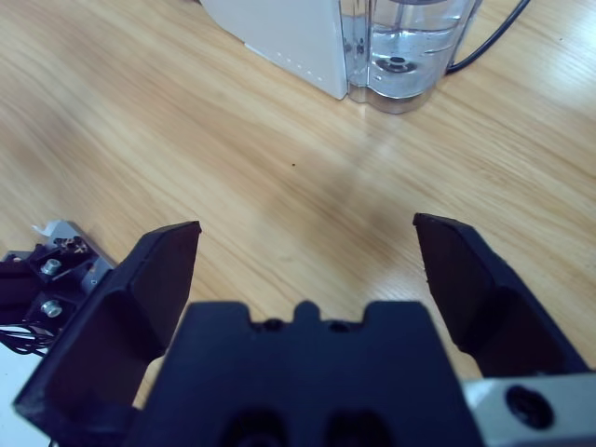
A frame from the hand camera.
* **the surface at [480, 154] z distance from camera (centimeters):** 24
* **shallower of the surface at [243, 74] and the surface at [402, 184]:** surface at [402, 184]
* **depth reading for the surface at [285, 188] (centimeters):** 27
